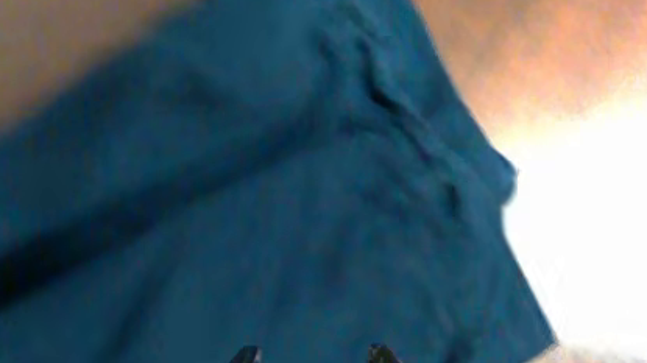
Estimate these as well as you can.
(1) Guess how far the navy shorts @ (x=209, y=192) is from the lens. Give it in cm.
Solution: 25.6 cm
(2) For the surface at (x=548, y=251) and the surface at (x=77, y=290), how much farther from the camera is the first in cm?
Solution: 4.1 cm
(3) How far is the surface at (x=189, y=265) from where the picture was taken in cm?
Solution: 24.3 cm
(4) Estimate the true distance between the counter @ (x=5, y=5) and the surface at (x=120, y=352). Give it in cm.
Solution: 19.8 cm
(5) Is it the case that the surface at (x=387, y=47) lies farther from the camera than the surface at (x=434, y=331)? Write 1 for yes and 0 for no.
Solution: 1
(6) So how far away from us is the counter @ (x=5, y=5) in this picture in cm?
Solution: 27.5 cm
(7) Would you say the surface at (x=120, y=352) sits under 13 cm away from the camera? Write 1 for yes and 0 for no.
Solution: 0
